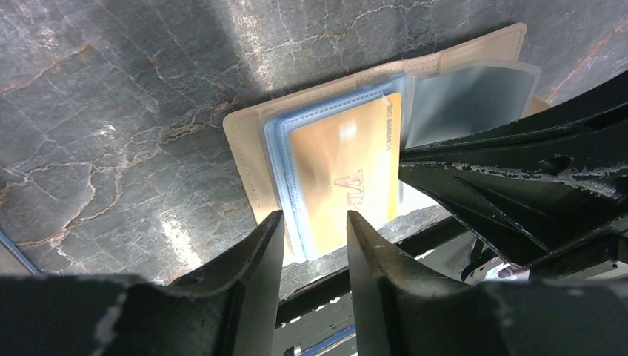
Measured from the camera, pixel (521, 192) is 5.4 inches away.
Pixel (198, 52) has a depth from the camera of 4.3 inches.
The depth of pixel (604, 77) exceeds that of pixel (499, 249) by 3.1 inches.
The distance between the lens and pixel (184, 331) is 1.9 inches.
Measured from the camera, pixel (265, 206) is 6.3 inches away.
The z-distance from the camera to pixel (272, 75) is 4.9 inches.
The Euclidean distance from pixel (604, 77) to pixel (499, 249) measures 7.1 inches.
